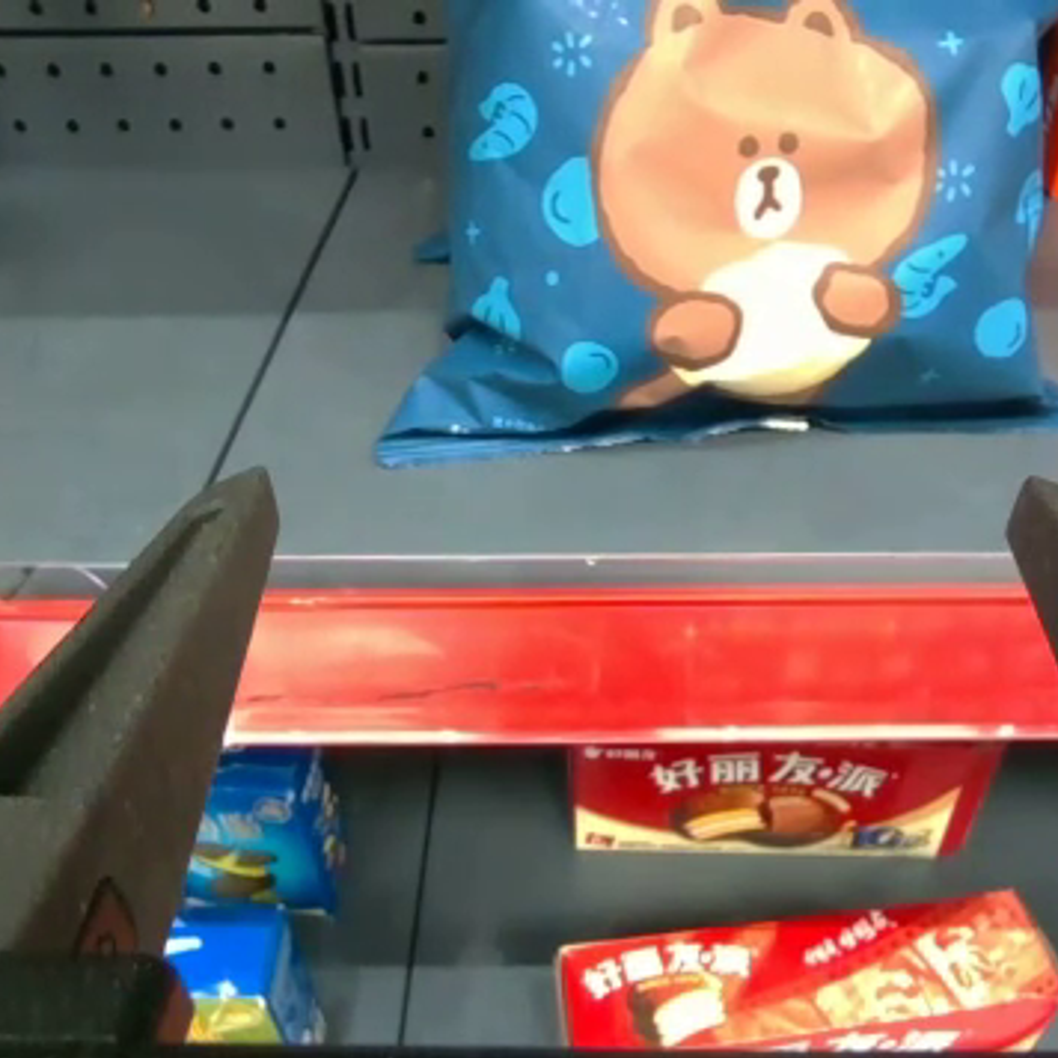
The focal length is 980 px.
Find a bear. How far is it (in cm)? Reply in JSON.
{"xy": [768, 123], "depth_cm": 23.1}
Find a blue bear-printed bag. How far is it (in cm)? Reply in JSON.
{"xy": [747, 203], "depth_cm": 23.6}
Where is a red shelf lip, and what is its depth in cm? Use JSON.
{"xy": [794, 658], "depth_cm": 24.0}
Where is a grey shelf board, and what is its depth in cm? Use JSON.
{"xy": [521, 896], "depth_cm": 54.8}
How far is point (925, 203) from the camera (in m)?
0.24
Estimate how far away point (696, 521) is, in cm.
24.9
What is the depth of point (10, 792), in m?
0.08
